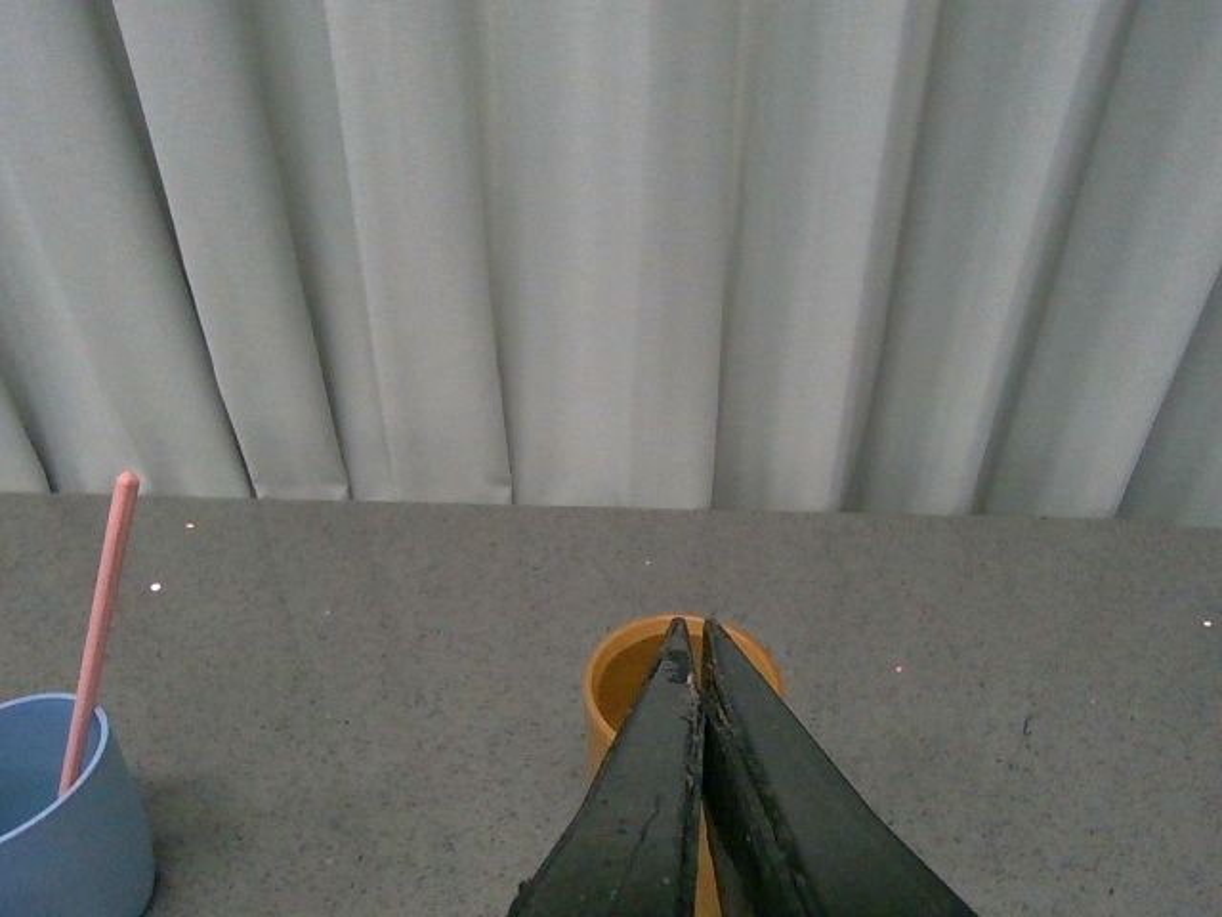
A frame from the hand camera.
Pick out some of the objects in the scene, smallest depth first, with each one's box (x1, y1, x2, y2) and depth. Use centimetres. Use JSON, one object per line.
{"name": "blue cup", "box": [0, 693, 155, 917], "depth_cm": 30.4}
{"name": "pink stick", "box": [59, 472, 139, 795], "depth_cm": 30.8}
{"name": "orange cup", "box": [582, 613, 783, 917], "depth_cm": 32.7}
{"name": "gray curtain", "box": [0, 0, 1222, 523], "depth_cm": 57.1}

